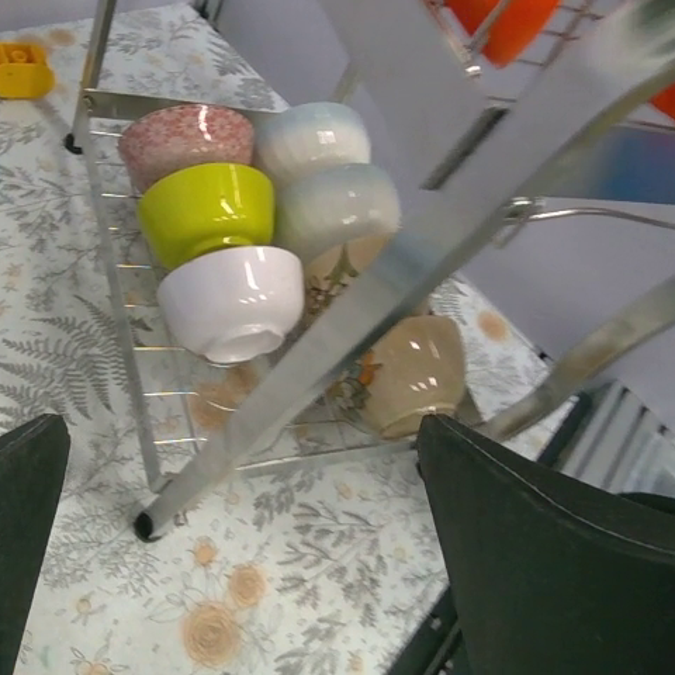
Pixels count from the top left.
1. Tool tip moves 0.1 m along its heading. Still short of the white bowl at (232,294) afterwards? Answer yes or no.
Yes
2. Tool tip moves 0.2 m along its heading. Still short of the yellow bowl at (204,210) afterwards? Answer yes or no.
Yes
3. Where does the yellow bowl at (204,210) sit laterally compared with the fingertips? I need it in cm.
Left: 3.5 cm
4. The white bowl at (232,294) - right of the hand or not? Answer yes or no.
No
